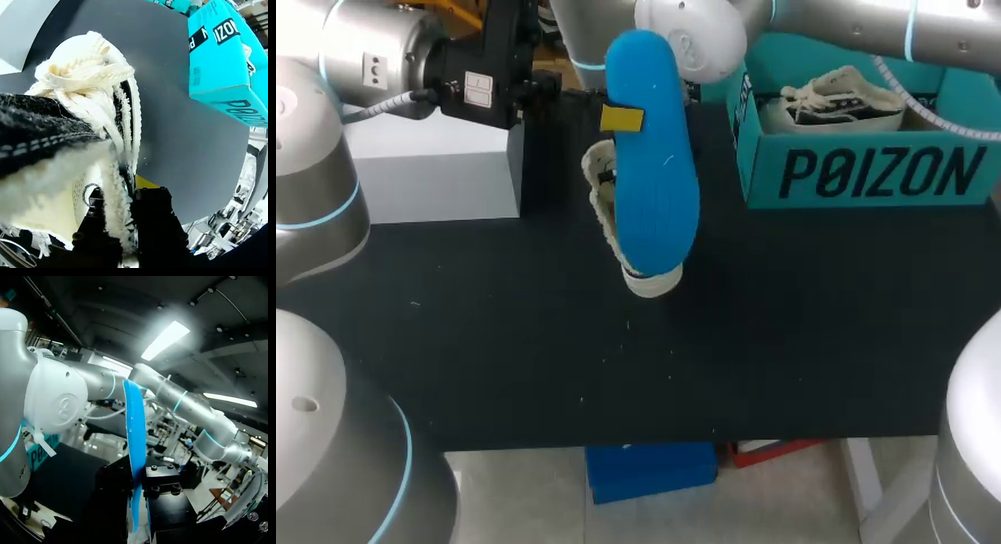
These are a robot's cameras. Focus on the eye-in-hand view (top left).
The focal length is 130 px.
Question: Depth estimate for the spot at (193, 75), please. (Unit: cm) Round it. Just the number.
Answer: 24

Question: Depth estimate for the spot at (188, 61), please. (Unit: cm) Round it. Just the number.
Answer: 26

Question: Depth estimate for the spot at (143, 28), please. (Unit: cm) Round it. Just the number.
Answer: 22

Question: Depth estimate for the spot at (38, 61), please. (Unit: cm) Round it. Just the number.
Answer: 17

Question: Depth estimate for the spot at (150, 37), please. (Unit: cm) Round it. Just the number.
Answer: 23

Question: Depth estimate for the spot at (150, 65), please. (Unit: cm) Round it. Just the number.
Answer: 23

